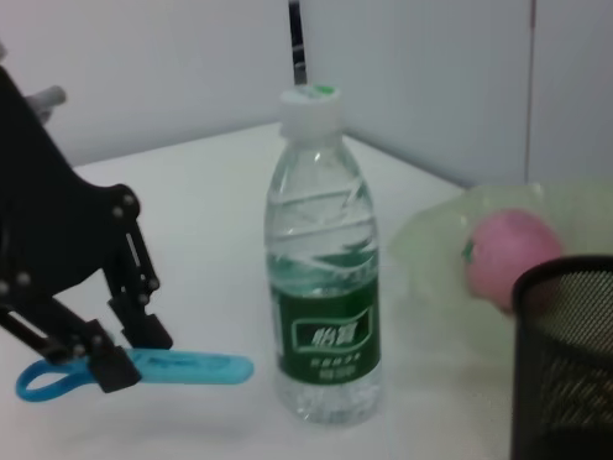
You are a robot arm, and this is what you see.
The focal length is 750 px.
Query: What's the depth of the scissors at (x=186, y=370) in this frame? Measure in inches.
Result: 14.3 in
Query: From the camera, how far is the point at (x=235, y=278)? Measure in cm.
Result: 57.7 cm
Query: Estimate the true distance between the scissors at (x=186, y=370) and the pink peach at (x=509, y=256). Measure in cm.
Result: 22.4 cm
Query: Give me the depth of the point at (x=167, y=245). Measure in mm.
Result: 640 mm
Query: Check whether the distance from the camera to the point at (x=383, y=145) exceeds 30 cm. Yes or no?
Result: yes
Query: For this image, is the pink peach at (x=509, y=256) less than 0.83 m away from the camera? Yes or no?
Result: yes
